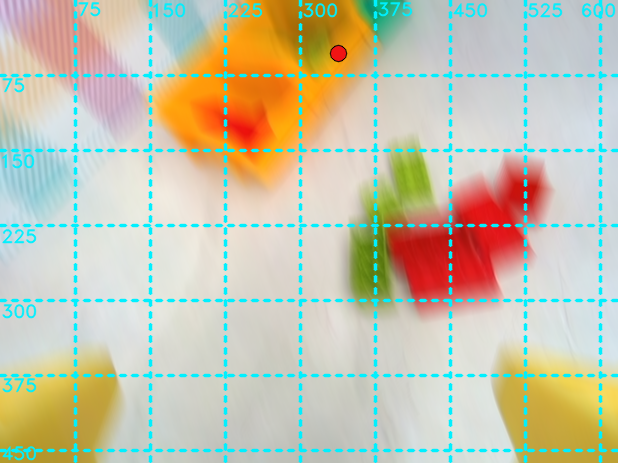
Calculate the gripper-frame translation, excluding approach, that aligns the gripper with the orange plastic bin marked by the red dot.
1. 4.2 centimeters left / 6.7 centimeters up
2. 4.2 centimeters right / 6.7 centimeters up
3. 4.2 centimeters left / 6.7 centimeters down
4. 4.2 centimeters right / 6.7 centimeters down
2. 4.2 centimeters right / 6.7 centimeters up
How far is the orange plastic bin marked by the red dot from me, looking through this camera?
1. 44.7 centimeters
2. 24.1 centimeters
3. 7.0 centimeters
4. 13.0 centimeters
1. 44.7 centimeters
